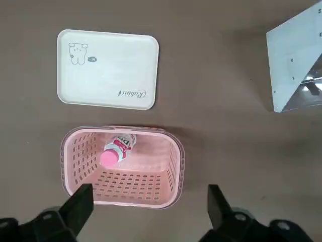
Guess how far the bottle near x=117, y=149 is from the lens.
It's about 45.8 cm away.

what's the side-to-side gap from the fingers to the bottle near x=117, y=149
10.2 cm left, approximately.

